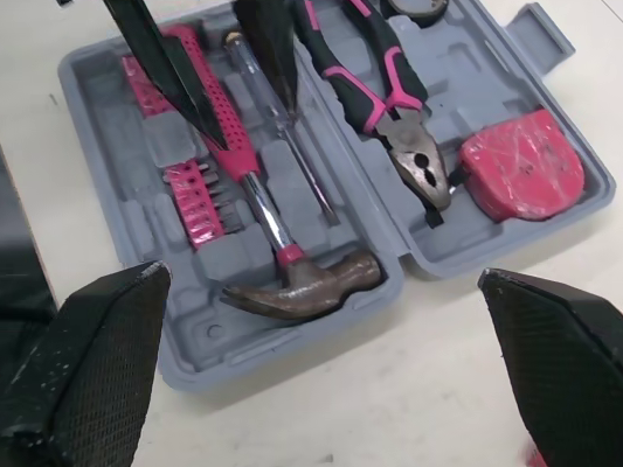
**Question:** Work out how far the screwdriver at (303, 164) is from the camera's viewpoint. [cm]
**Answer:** I'd say 23.7cm.

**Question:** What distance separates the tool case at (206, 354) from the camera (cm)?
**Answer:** It's about 20.4cm away.

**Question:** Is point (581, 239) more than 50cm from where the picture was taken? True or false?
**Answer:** false

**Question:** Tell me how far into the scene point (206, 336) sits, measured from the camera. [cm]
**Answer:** 20.6cm or so.

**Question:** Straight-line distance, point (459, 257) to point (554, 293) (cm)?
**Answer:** Estimated: 14.6cm.

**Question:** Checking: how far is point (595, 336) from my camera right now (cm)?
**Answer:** I'd estimate 6.8cm.

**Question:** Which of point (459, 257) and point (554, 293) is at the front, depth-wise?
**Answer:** It looks like point (554, 293) is nearer.

